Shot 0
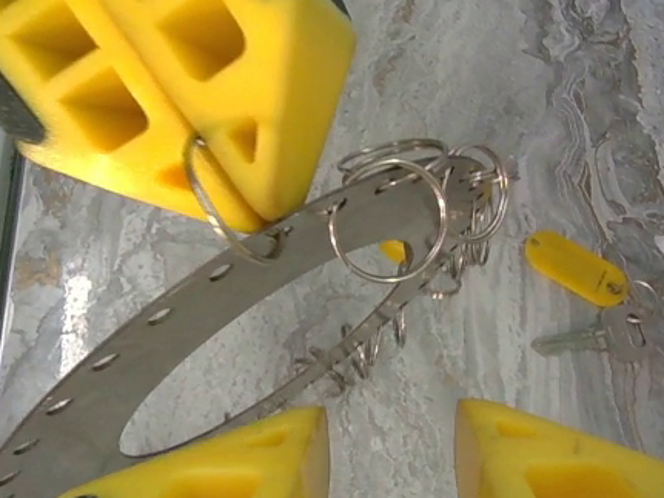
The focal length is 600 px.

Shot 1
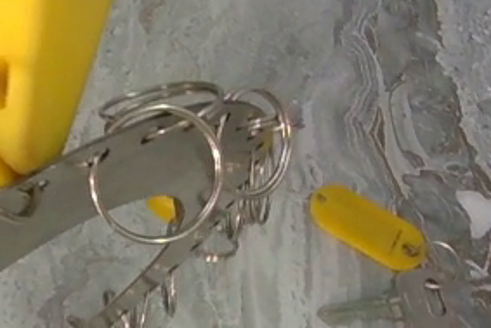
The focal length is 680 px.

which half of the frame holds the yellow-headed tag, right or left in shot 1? right
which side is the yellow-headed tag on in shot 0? right
